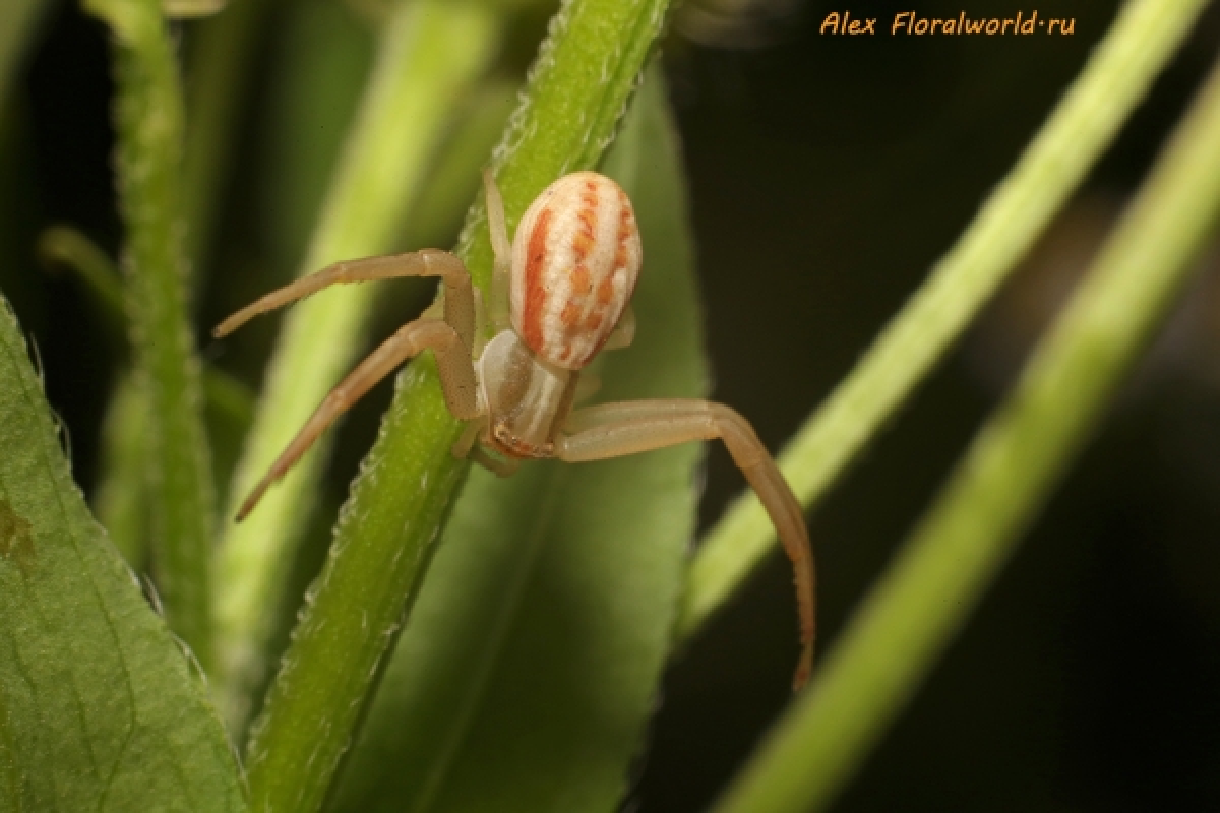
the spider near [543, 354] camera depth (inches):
2
